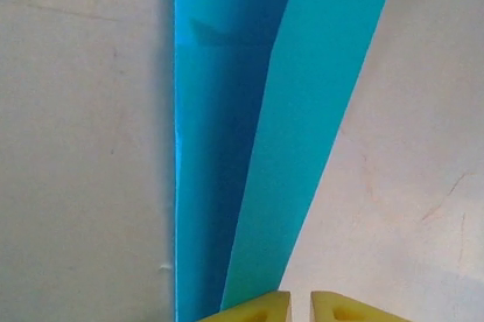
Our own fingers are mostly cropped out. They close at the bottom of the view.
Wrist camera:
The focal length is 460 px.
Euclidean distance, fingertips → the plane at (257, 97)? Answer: 45 mm
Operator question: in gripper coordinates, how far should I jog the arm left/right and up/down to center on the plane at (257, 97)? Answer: 8 mm to the left and 42 mm up
